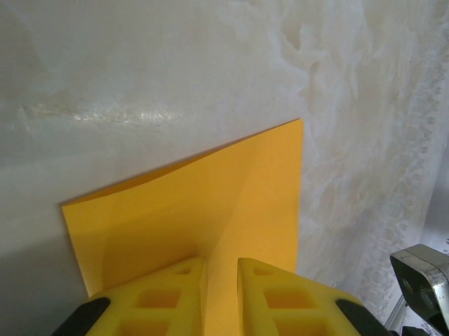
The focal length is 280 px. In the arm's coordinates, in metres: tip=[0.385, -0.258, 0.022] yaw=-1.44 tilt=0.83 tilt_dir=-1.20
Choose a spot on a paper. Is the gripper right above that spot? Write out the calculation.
Paper: at (223, 206)
Spot straight below the gripper: (210, 264)
Error right in the picture ≈ 0.006 m
Error up in the picture ≈ 0.020 m
Picture right, in the arm's axes = (cos(yaw), sin(yaw)) = (cos(-1.44), sin(-1.44)) = (0.130, -0.991)
Picture up, in the arm's axes = (-sin(yaw), cos(yaw)) = (0.991, 0.130)
Move = error right × picture right + error up × picture up = 0.006 × (0.130, -0.991) + 0.020 × (0.991, 0.130) = (0.021, -0.003) m
Target = tip + move = (0.385, -0.258) + (0.021, -0.003) = (0.406, -0.261) m
Distance to move = √(0.021² + (-0.003)²) = 0.021 m
Lined up (within 0.02 m)? 0.021 ≥ 0.02, so no
